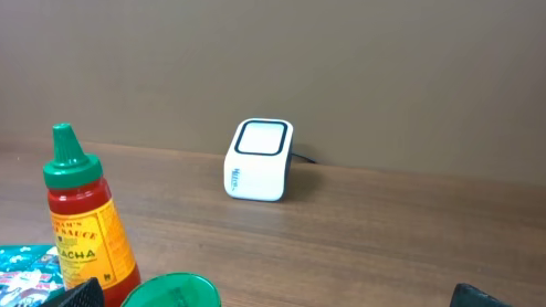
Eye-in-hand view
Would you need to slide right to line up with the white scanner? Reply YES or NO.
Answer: NO.
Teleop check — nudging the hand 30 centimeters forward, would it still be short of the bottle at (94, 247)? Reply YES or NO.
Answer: NO.
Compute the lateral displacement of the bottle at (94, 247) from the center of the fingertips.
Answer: Left by 14.4 centimeters.
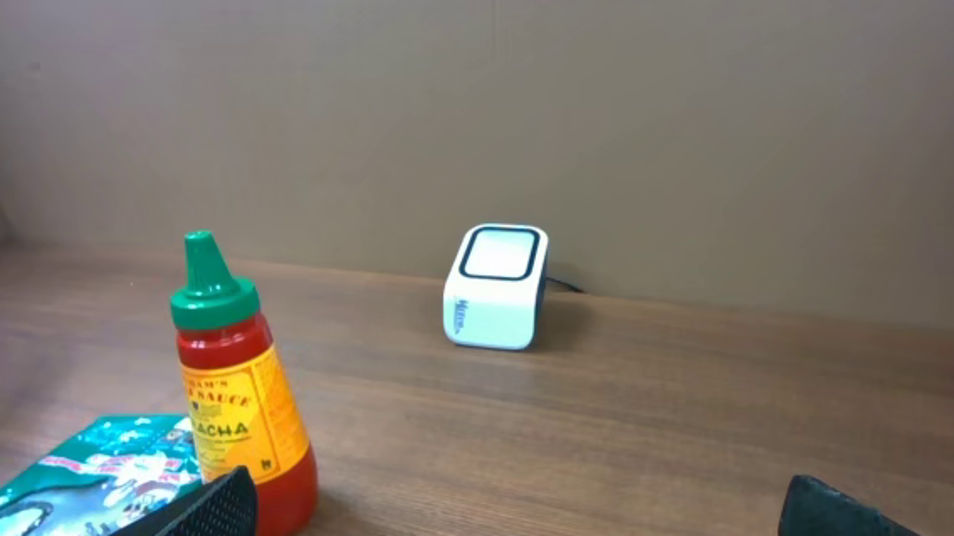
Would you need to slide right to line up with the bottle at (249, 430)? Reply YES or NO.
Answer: NO.
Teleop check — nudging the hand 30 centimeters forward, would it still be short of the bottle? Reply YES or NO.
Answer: NO.
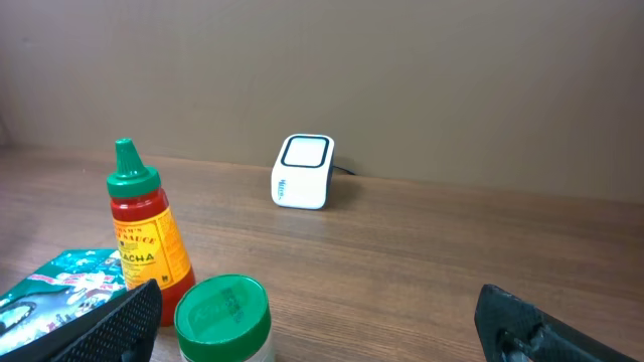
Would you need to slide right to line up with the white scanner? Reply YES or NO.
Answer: NO.
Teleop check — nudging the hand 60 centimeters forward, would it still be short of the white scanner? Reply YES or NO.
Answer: NO.
